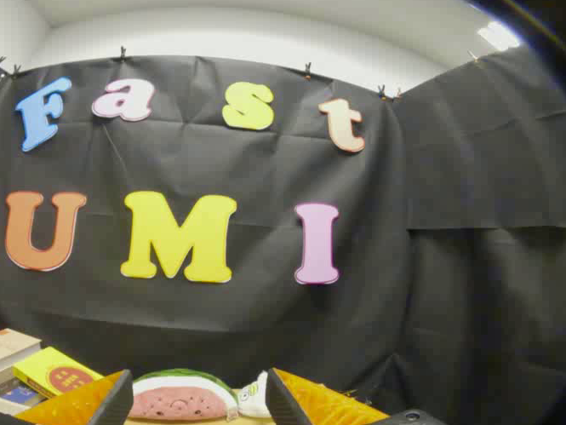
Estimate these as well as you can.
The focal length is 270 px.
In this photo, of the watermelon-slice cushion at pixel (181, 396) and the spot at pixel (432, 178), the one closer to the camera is the watermelon-slice cushion at pixel (181, 396).
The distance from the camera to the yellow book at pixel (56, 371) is 37 cm.
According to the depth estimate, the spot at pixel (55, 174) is 73 cm from the camera.
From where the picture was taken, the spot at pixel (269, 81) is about 110 cm away.
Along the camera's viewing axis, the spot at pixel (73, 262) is 68 cm out.
